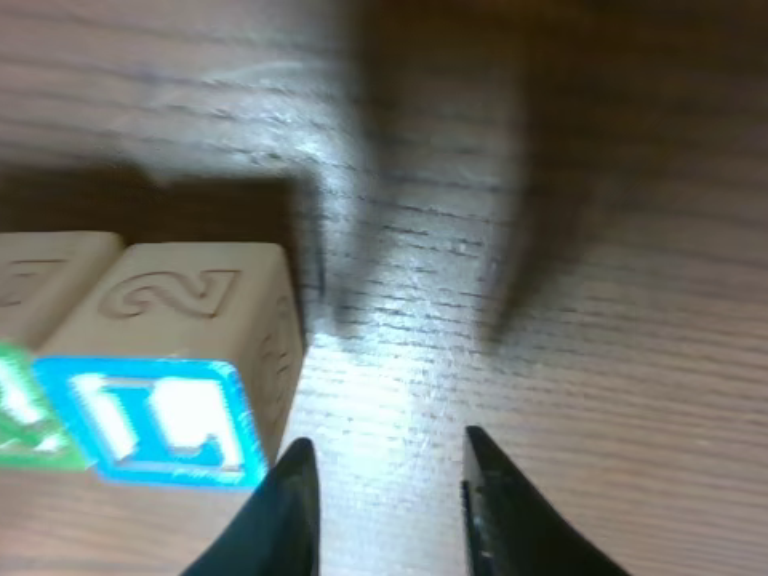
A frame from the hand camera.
If you stood in front of the camera looking at it, would the white picture cube at x=167, y=367 be on your right?
[A] no
[B] yes
B
To slide the white picture cube at x=167, y=367 away from the centre of the photo, which side of it should I push, right or left?
[A] right
[B] left
A
